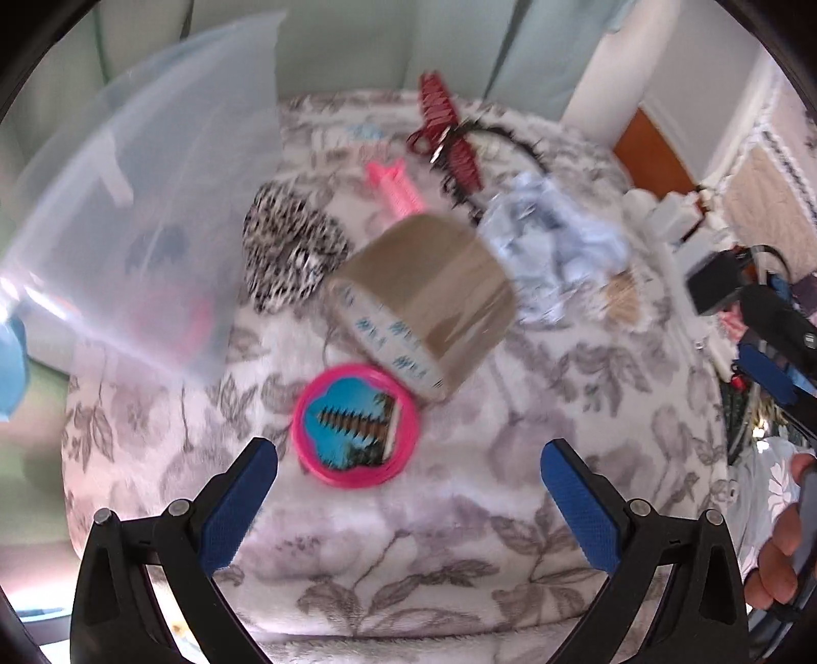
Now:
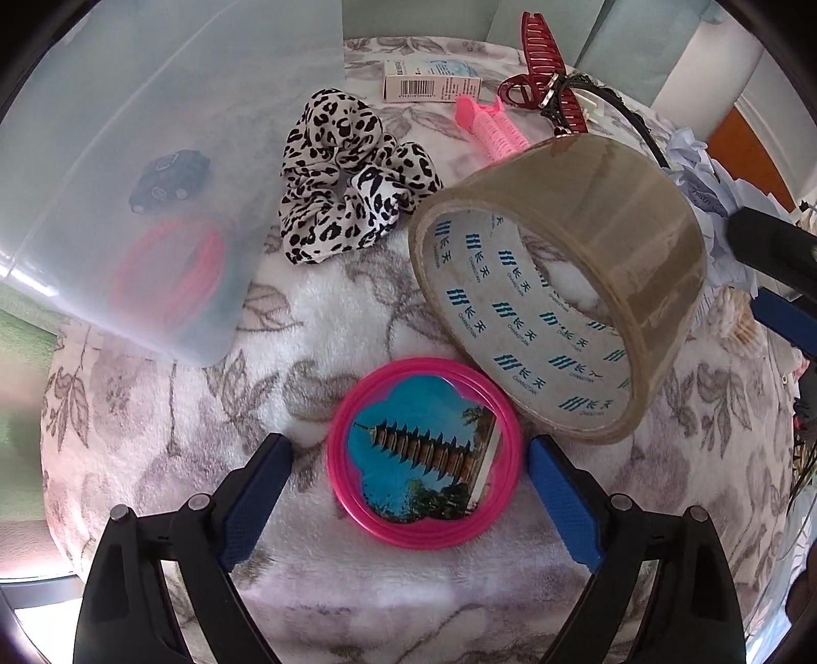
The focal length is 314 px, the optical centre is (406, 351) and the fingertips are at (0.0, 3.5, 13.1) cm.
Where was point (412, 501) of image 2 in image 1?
[347, 456]
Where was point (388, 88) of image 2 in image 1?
[316, 159]
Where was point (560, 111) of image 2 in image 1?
[449, 162]
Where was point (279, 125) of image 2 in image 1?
[235, 199]
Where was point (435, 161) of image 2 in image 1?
[349, 225]
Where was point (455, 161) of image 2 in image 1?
[367, 220]
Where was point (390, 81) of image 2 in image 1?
[317, 154]
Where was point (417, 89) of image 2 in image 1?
[338, 156]
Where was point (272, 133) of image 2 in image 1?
[231, 206]
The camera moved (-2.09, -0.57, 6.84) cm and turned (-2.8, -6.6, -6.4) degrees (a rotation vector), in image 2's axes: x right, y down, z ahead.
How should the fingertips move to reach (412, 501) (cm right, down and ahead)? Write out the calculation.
Match in image 1: (347, 456)
Lens distortion: too large to triangulate
Depth ~ 9.6 cm
Right of the camera ~ 0.2 cm
Down from the camera ~ 5.0 cm
Offset = (right, down, depth) - fingertips = (0.2, 5.0, 9.6) - (0.0, 3.5, 13.1) = (0.2, 1.5, -3.5) cm
Between the fingers? maybe
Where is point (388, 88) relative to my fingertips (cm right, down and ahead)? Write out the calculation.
Match in image 1: (316, 159)
Lens distortion: too large to triangulate
Depth ~ 15.7 cm
Right of the camera ~ -1.2 cm
Down from the camera ~ -17.8 cm
Offset = (right, down, depth) - fingertips = (-1.2, -17.8, 15.7) - (0.0, 3.5, 13.1) = (-1.2, -21.3, 2.6) cm
Between the fingers? no
